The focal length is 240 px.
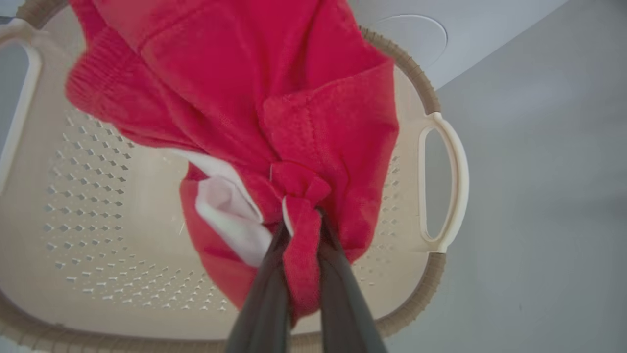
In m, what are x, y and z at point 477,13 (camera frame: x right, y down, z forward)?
(0.162, -0.174, 0.227)

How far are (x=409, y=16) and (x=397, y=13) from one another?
13 millimetres

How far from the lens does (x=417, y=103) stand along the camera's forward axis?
180 mm

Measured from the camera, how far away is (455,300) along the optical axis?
360 mm

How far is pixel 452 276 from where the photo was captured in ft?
1.21

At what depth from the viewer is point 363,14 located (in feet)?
0.76

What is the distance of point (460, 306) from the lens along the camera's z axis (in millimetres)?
360

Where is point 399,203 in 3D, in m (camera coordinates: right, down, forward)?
(0.066, 0.011, 0.183)

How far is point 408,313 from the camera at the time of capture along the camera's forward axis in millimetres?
133

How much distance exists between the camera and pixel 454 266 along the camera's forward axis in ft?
1.22

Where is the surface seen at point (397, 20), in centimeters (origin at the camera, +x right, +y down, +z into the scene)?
(8.6, -17.1, 23.7)

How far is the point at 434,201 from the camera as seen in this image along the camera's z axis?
1.243 feet

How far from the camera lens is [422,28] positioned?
0.25 m
